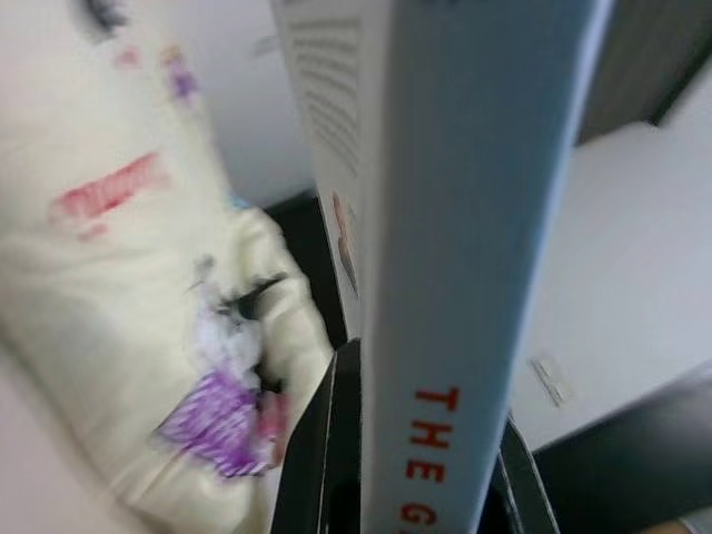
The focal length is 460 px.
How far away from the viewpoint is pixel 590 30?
39 mm

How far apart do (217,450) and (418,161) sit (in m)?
0.40

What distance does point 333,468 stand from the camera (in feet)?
0.22

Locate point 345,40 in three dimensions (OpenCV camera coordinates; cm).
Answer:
(-0.2, -3.6, 7.1)

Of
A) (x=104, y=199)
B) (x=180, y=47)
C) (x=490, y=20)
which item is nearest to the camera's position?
(x=490, y=20)

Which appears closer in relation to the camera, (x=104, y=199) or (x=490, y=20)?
(x=490, y=20)

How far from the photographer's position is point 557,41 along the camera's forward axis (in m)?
0.04

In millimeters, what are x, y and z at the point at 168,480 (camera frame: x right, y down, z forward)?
(-150, 168, 355)

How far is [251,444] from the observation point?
418 mm

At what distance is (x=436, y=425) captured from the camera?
5.3 cm

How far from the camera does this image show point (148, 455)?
34.6 centimetres

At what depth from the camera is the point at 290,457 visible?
2.75 inches

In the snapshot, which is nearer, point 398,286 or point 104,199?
point 398,286

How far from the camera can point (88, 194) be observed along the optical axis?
322 millimetres

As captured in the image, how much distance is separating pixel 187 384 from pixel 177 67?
71.3 centimetres

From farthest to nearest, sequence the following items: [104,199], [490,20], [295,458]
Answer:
[104,199], [295,458], [490,20]

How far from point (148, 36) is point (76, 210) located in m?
0.62

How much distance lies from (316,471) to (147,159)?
421mm

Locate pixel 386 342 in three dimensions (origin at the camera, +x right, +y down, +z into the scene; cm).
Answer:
(0.3, 0.8, 5.1)

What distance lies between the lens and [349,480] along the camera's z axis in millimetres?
66

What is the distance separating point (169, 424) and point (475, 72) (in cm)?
38.0

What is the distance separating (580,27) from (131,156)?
41.5cm
